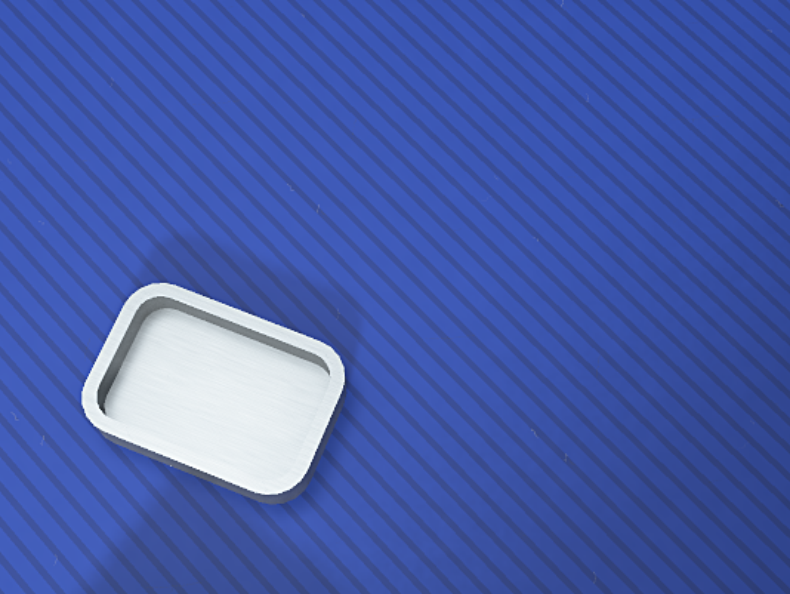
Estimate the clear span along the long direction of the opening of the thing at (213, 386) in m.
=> 0.128
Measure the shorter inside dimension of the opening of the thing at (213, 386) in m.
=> 0.082
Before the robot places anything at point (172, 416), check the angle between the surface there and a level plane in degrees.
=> 0
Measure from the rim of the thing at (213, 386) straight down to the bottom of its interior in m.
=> 0.021
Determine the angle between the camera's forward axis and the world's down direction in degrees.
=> 20
